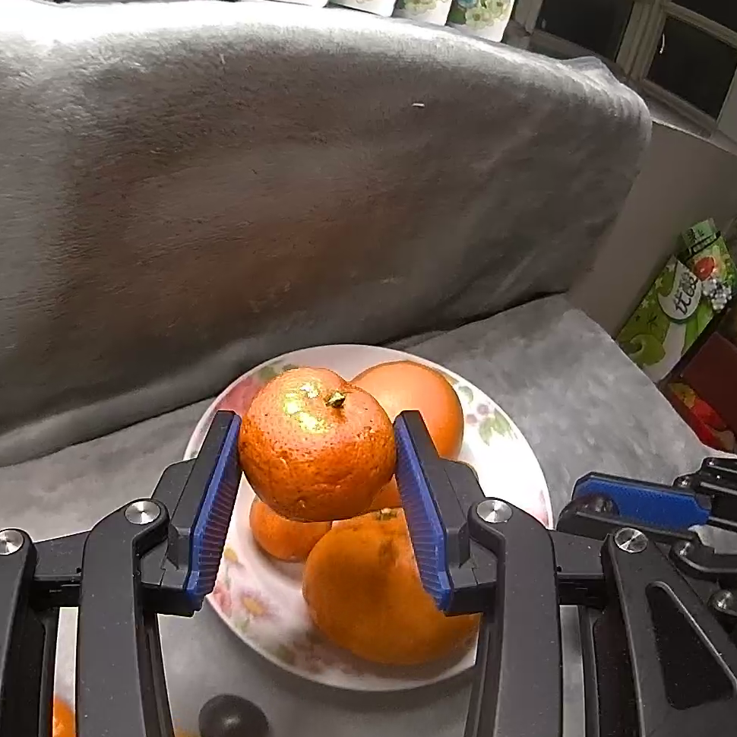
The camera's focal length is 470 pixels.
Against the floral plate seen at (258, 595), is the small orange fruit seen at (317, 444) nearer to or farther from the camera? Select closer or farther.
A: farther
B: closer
B
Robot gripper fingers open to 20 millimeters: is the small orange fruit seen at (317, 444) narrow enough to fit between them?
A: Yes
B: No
B
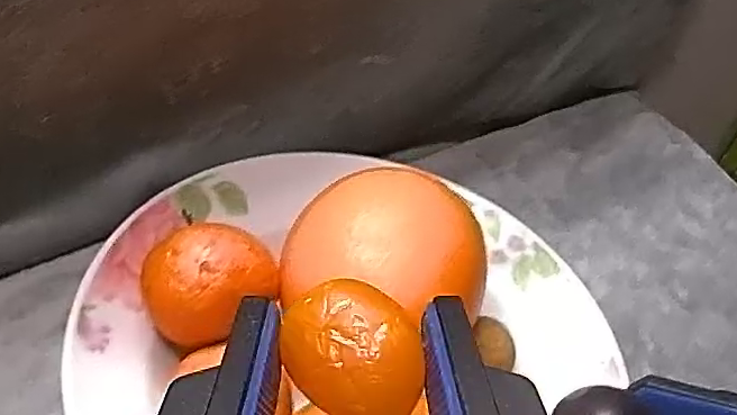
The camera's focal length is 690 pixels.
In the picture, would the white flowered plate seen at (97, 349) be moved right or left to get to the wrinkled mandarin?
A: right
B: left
A
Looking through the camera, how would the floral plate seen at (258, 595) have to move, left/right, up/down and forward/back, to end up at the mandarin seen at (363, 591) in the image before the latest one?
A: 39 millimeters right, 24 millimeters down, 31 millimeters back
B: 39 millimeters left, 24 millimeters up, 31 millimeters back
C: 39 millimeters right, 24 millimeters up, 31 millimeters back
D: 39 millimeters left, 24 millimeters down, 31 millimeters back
C
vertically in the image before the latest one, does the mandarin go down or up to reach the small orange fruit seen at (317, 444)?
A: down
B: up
B
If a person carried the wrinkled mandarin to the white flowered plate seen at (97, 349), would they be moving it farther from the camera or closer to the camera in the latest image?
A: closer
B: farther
B
